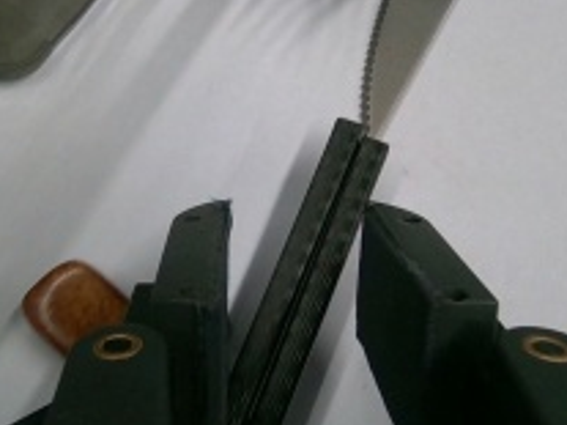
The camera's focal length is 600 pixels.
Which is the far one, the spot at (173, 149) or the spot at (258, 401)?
the spot at (173, 149)
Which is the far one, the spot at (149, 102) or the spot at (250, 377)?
the spot at (149, 102)
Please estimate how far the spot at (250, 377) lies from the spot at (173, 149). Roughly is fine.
6 cm
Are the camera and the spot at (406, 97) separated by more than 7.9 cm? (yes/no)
yes
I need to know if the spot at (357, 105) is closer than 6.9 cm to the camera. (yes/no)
no
